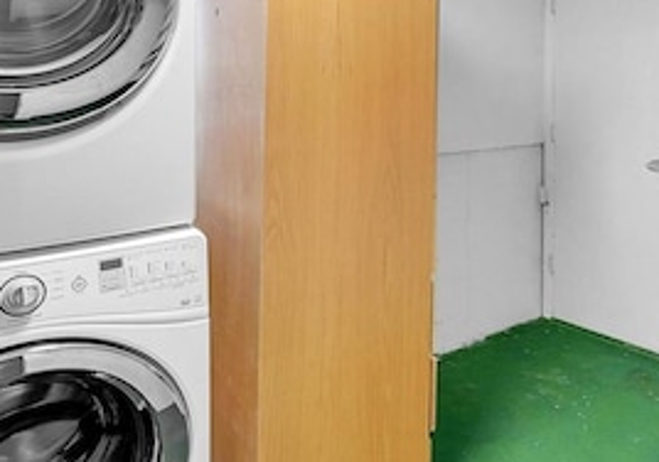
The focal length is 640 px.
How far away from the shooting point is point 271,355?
5.39 ft

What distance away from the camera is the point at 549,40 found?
3.19m

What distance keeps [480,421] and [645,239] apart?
1196 mm

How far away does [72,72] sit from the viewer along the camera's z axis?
4.03 feet

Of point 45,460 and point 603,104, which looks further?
point 603,104

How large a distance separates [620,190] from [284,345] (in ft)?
6.83

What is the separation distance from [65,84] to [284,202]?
55 centimetres

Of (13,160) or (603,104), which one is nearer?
(13,160)

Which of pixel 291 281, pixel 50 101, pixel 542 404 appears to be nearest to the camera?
pixel 50 101

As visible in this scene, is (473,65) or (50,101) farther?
(473,65)

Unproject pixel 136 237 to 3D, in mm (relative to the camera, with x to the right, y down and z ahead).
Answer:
(-347, -3, 1355)

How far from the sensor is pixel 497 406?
2640 millimetres

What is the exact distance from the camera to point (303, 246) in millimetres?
1631

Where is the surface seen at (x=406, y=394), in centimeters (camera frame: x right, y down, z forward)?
(23, 44, 187)

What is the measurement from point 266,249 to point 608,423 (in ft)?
5.34

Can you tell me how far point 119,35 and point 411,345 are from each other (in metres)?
1.10

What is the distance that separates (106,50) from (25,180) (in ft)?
0.86

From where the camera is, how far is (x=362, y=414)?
1810 mm

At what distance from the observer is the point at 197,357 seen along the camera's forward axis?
1.36 metres

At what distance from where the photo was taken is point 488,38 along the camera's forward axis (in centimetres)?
302

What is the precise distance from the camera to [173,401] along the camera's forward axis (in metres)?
1.35

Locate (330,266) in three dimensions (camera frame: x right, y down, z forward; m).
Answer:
(0.02, 0.08, 1.68)

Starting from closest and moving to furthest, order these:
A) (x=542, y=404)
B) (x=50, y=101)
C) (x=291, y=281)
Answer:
1. (x=50, y=101)
2. (x=291, y=281)
3. (x=542, y=404)
